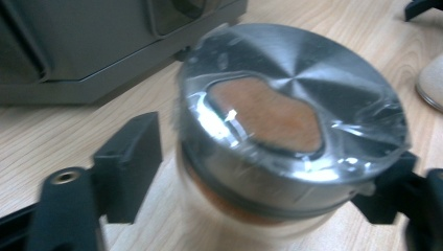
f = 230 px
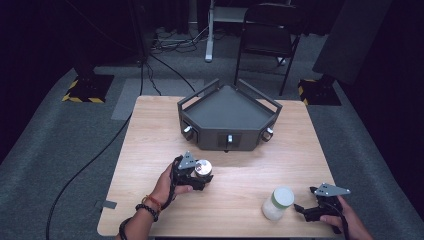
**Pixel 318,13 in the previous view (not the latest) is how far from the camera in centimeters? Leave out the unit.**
32.1

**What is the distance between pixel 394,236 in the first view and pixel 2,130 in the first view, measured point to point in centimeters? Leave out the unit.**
31.5

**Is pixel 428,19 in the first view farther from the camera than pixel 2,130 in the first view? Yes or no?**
Yes.

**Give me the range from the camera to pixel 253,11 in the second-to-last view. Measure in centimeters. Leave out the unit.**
30.7

